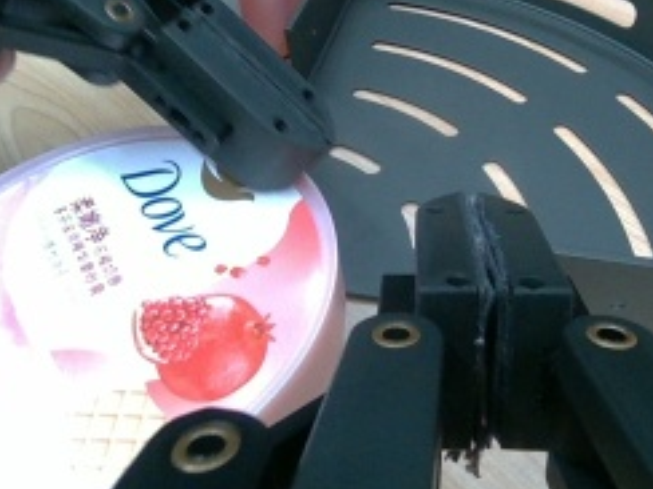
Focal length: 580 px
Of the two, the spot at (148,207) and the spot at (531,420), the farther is the spot at (148,207).
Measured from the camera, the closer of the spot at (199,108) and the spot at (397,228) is the spot at (199,108).
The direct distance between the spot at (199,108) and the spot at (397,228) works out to 4in.
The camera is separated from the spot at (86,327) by 5in.
